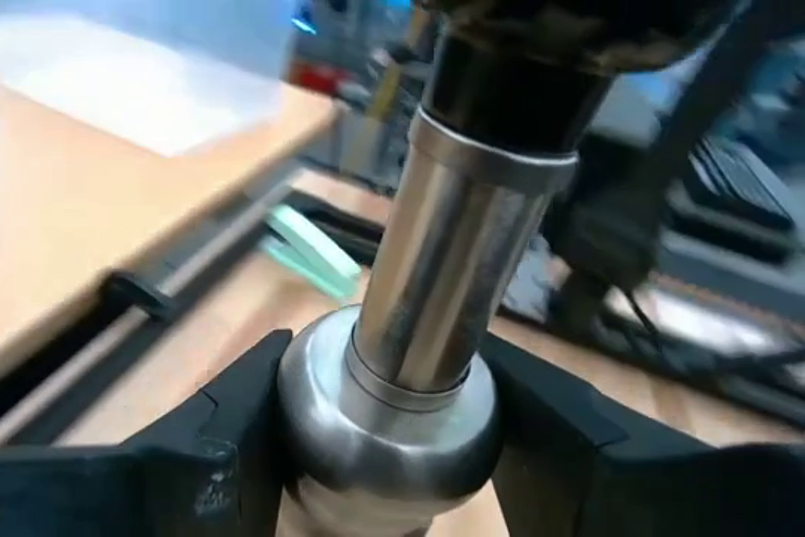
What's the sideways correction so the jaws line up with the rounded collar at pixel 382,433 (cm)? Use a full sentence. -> The left-right offset of the rounded collar at pixel 382,433 with respect to the end effector is 0.4 cm left.
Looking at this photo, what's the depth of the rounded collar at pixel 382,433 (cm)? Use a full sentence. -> From the lens, the rounded collar at pixel 382,433 is about 7.5 cm away.
